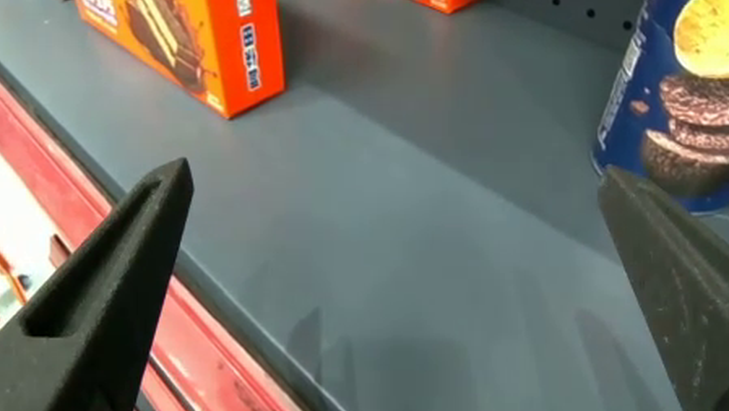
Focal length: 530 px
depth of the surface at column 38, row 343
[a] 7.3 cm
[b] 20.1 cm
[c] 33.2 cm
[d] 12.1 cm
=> [a]
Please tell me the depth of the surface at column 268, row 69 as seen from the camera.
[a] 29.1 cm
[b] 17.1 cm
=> [a]
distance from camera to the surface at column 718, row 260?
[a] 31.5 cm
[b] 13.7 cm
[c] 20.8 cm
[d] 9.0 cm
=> [d]
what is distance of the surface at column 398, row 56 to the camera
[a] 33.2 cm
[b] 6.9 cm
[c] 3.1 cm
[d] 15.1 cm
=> [a]
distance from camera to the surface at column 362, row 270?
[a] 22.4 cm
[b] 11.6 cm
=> [a]
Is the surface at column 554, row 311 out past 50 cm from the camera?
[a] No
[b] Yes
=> [a]
